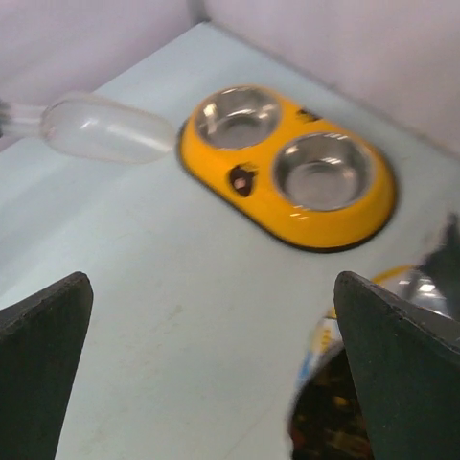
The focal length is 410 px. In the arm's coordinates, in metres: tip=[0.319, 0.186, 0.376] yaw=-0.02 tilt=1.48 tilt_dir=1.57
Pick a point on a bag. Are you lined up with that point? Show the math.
Bag: pixel (416, 287)
Going straight down, the gripper lands at: (272, 431)
Error right in the image ~ 0.094 m
Error up in the image ~ 0.026 m
Image right, in the arm's axes = (cos(yaw), sin(yaw)) = (cos(-0.02), sin(-0.02)) = (1.000, -0.020)
Image up, in the arm's axes = (-sin(yaw), cos(yaw)) = (0.020, 1.000)
Move = error right * image right + error up * image up = 0.094 * (1.000, -0.020) + 0.026 * (0.020, 1.000) = (0.095, 0.024) m
Goal = tip + move = (0.319, 0.186) + (0.095, 0.024) = (0.414, 0.210) m
Distance to move = sqrt(0.095**2 + 0.024**2) = 0.098 m
Lined up (within 0.02 m)? 0.098 >= 0.02, so no
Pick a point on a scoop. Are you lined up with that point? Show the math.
Scoop: pixel (104, 129)
Going straight down, the gripper lands at: (272, 431)
Error right in the image ~ -0.117 m
Error up in the image ~ 0.214 m
Image right, in the arm's axes = (cos(yaw), sin(yaw)) = (cos(-0.02), sin(-0.02)) = (1.000, -0.020)
Image up, in the arm's axes = (-sin(yaw), cos(yaw)) = (0.020, 1.000)
Move = error right * image right + error up * image up = -0.117 * (1.000, -0.020) + 0.214 * (0.020, 1.000) = (-0.113, 0.216) m
Goal = tip + move = (0.319, 0.186) + (-0.113, 0.216) = (0.206, 0.402) m
Distance to move = sqrt((-0.113)**2 + 0.216**2) = 0.244 m
Lined up (within 0.02 m)? 0.244 >= 0.02, so no
